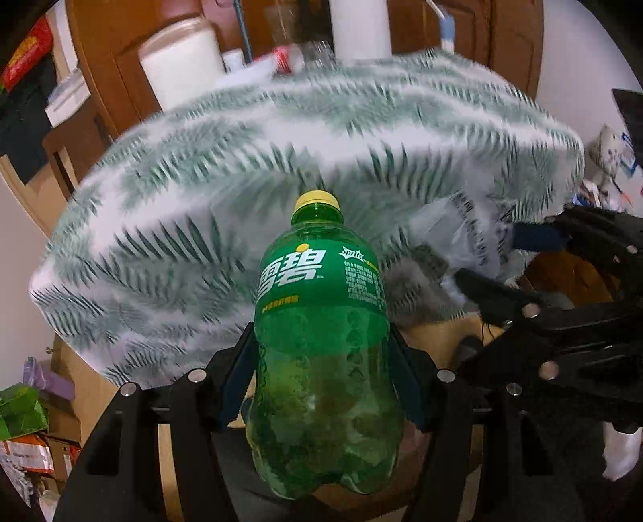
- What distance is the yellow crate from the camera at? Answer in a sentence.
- I can't answer that: there isn't a yellow crate in the photo.
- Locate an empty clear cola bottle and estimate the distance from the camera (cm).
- I can't see the empty clear cola bottle here.
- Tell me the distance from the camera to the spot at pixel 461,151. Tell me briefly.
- Maybe 15.8 cm.
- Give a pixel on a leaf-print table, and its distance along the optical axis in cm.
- 240,161, 16.5 cm
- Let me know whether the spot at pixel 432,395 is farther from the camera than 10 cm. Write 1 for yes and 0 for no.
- 0
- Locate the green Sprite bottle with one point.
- 321,321
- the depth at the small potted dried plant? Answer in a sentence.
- I can't tell, because I don't see any small potted dried plant.
